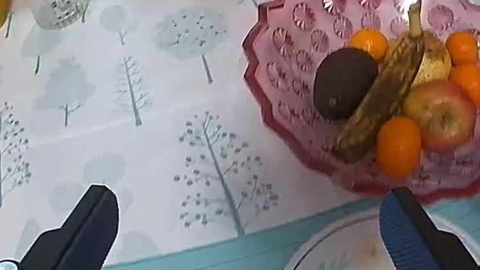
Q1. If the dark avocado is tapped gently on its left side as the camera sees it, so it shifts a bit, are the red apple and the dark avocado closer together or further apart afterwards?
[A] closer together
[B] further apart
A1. [A]

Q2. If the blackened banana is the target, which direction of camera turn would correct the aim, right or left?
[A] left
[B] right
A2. [B]

